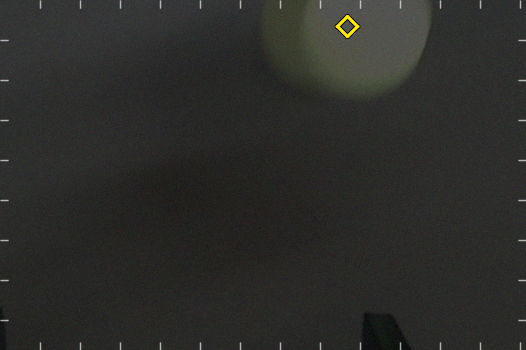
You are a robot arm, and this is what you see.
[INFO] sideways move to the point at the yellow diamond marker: 2.4 inches to the right.
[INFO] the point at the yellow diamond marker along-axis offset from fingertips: 4.1 inches.
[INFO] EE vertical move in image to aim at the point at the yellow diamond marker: Up.
